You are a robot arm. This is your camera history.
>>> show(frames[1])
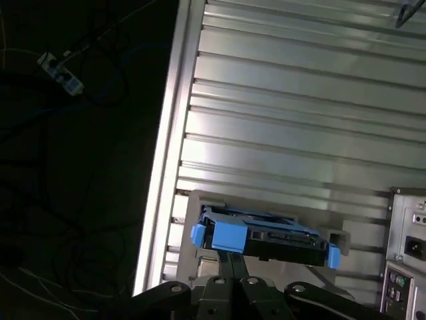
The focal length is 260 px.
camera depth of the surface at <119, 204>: 47.2 inches
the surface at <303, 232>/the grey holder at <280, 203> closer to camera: the surface at <303, 232>
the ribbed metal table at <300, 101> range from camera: 15.0 inches
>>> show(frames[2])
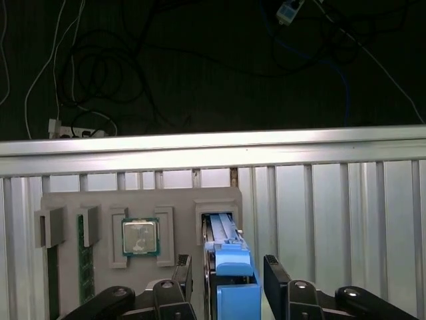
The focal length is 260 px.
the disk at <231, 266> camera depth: 4.6 inches
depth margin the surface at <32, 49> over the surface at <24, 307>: 33.3 inches
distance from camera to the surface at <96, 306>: 3.6 inches
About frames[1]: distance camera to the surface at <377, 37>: 15.2 inches
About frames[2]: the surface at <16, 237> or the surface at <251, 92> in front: the surface at <16, 237>
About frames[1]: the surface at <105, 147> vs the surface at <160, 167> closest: the surface at <160, 167>
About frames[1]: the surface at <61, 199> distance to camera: 47.0 inches
